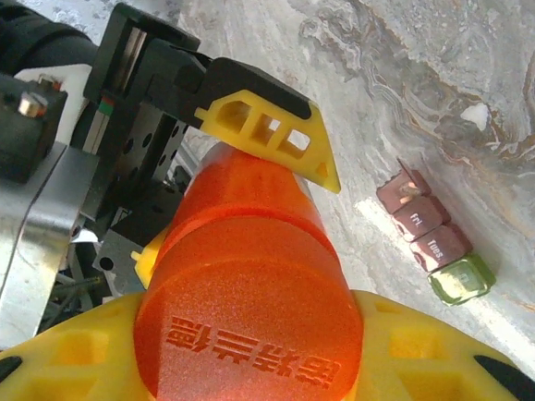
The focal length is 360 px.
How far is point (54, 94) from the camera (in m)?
0.081
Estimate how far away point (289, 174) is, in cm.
12.7
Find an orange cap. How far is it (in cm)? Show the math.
Location: (249, 317)
Endpoints: (154, 273), (341, 273)
Apparent size = 341 - 154 = 187 px
True size ≈ 4.0 cm
Distance = focal length * true size / apparent size = 360 * 4.0 / 187 = 7.7 cm
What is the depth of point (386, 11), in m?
0.343
